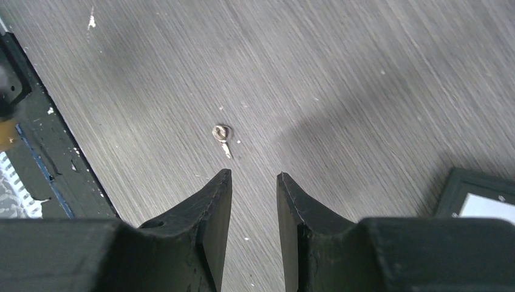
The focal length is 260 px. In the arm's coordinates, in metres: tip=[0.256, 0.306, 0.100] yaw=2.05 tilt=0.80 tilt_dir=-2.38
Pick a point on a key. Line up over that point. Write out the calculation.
Key: pixel (222, 132)
Going straight down, the gripper lands at: (282, 155)
Offset right in the image ≈ -0.057 m
Offset up in the image ≈ 0.018 m
Image right, in the arm's axes = (cos(yaw), sin(yaw)) = (cos(2.05), sin(2.05)) = (-0.461, 0.887)
Image up, in the arm's axes = (-sin(yaw), cos(yaw)) = (-0.887, -0.461)
Move = offset right * image right + offset up * image up = -0.057 * (-0.461, 0.887) + 0.018 * (-0.887, -0.461) = (0.010, -0.059) m
New position = tip + move = (0.256, 0.306) + (0.010, -0.059) = (0.266, 0.247) m
Length of the move = sqrt(0.010^2 + (-0.059)^2) = 0.060 m
Lined up before moving (within 0.02 m)? 0.060 >= 0.02, so no
